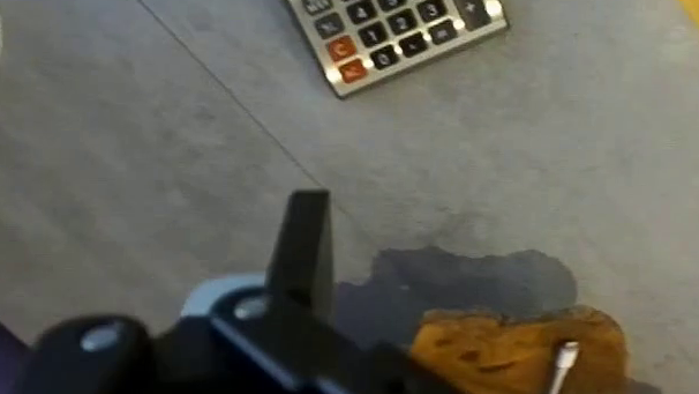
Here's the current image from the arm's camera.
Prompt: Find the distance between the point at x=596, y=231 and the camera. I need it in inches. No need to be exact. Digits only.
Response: 20

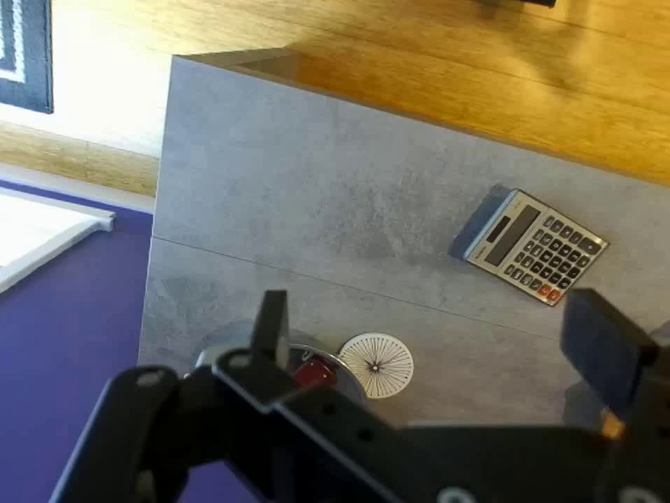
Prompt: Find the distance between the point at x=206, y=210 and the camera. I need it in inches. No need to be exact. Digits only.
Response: 25

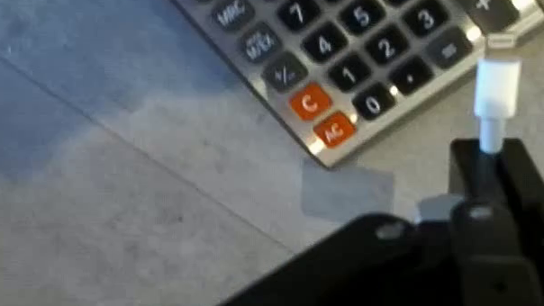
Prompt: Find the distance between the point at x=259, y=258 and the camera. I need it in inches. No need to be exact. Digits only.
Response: 12

